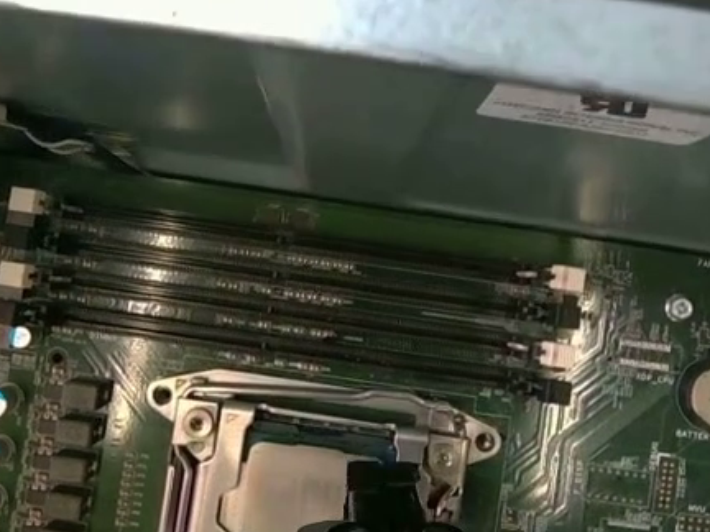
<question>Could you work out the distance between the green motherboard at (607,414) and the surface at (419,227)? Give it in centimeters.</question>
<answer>~7.7 cm</answer>
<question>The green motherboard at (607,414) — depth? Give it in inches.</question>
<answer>7.6 in.</answer>
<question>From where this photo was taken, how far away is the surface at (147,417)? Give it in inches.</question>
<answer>Looks like 7.4 in.</answer>
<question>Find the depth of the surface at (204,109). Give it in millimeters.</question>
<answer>Approximately 131 mm.</answer>
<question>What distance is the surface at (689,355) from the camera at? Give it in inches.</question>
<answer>Close to 7.7 in.</answer>
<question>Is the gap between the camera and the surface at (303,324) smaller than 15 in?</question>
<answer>yes</answer>
